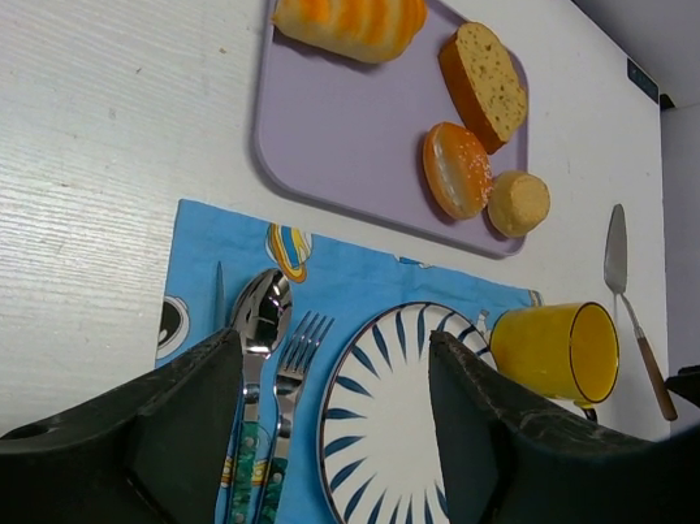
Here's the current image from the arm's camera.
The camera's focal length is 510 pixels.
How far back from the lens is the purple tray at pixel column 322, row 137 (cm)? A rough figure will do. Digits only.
39

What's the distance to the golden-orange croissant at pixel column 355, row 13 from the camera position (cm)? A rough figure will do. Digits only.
36

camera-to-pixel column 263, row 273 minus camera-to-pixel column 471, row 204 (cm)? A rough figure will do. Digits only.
-11

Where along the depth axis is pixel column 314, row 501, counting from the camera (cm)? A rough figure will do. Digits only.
35

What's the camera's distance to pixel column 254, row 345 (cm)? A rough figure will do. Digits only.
32

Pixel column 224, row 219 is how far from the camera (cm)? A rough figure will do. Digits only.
33

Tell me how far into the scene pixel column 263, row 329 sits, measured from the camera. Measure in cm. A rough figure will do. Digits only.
32

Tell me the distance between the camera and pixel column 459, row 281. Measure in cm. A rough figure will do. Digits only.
47

